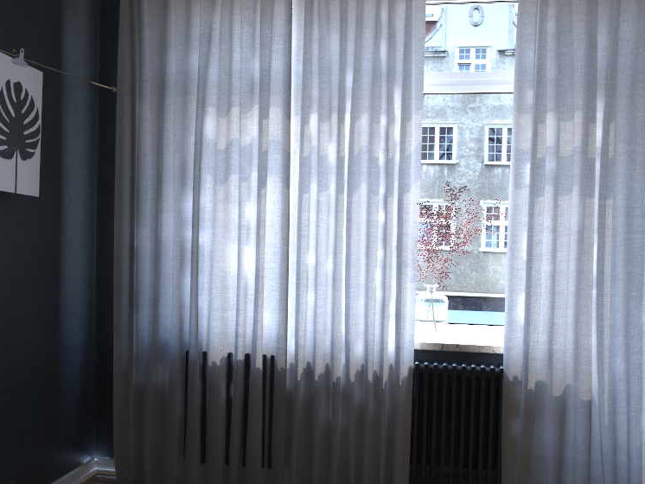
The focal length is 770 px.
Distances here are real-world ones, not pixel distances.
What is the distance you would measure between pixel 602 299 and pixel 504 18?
1.58 metres

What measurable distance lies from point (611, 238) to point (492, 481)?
1.37 meters

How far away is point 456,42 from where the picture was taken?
417 cm

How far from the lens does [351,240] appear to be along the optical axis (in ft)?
12.5

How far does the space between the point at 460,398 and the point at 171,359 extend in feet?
4.94

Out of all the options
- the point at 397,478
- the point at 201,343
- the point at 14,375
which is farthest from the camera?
the point at 201,343

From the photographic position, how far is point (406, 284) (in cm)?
380

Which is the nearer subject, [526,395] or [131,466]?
[526,395]

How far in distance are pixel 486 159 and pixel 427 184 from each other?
0.34m

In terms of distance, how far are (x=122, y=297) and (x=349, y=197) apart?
133 centimetres

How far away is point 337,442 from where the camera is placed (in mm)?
3837

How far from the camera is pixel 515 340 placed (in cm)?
373

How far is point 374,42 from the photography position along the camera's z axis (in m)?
3.83

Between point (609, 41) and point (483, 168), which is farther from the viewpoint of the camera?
point (483, 168)

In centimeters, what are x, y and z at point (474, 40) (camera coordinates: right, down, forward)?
(81, -108, 415)

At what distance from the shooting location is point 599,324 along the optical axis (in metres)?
3.63

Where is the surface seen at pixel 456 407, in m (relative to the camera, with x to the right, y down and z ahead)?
(0.69, 0.86, 3.96)

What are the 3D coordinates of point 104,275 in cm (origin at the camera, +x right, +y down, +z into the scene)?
(-123, 19, 427)

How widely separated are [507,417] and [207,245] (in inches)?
68.8

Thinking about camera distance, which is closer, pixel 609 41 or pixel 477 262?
pixel 609 41

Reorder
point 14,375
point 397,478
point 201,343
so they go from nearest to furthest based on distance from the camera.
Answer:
point 14,375
point 397,478
point 201,343

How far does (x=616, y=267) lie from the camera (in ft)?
12.0

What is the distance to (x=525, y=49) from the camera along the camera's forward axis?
3.74 metres
